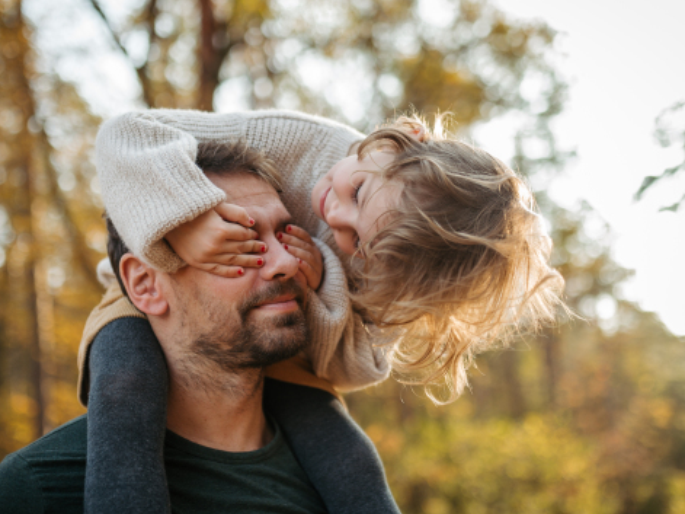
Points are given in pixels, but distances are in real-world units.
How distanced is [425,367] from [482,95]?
6.04 metres

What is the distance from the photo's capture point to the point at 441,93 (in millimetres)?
7543

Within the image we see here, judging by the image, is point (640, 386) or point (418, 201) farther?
point (640, 386)

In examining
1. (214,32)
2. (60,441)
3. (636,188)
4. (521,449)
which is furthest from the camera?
(521,449)

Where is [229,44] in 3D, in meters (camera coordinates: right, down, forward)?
(-1.10, -2.07, 5.43)

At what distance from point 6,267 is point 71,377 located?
961 cm

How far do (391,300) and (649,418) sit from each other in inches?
520

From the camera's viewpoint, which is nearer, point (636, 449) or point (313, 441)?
point (313, 441)

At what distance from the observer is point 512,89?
7.41 m

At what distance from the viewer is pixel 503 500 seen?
6283 millimetres

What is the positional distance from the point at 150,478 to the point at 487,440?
6244 mm

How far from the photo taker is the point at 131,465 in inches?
57.3

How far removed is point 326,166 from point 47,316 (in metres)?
8.06

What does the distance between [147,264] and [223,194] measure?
330mm

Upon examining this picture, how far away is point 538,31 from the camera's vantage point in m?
6.72

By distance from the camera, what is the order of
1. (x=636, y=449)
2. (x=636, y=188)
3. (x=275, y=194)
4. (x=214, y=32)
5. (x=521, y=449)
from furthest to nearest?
(x=636, y=449), (x=521, y=449), (x=214, y=32), (x=636, y=188), (x=275, y=194)

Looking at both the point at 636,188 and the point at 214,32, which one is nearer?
the point at 636,188

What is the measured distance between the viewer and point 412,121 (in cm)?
220

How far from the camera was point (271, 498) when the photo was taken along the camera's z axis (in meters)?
1.82

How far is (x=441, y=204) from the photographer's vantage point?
72.0 inches

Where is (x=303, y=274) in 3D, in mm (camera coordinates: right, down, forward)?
(-133, 59, 1915)

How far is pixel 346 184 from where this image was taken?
1946 mm

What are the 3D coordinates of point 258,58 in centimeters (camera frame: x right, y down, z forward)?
(-111, -260, 734)
